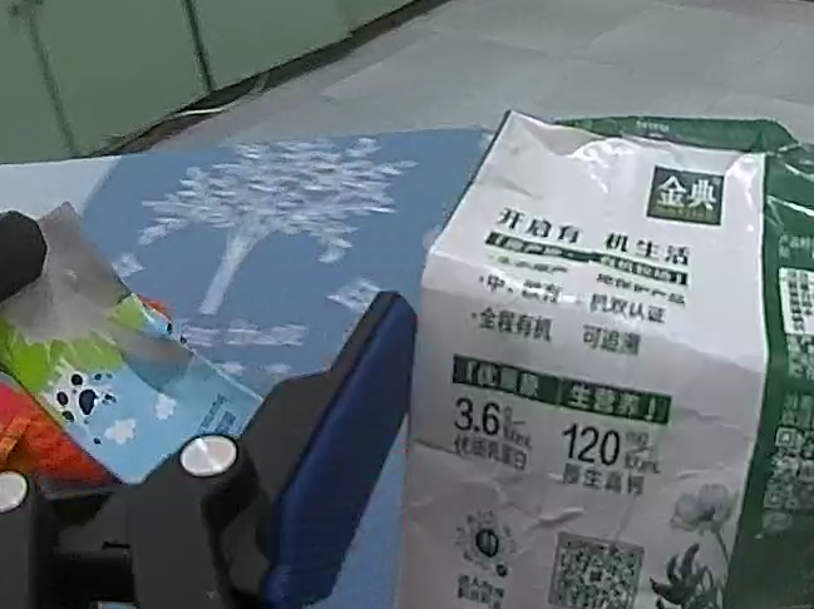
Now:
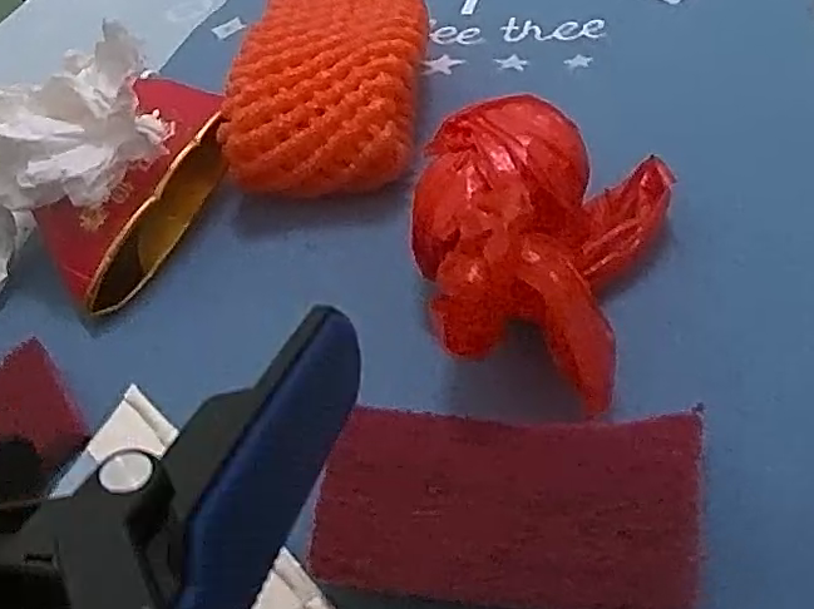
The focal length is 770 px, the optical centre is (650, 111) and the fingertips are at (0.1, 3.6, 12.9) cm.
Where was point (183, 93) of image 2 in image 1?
[3, 393]
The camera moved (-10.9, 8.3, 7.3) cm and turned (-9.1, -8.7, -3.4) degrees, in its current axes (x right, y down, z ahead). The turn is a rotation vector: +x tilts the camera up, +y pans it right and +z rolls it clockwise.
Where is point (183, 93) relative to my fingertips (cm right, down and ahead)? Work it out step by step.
Same point in image 1: (3, 393)
Lens distortion: too large to triangulate
Depth by eye: about 25.1 cm
Right of the camera: about -17.5 cm
Down from the camera: about -0.7 cm
From the fingertips = (right, down, depth) - fingertips = (-17.5, -0.7, 25.1) - (0.1, 3.6, 12.9) = (-17.6, -4.3, 12.2) cm
Is that point where the fingertips would close? no
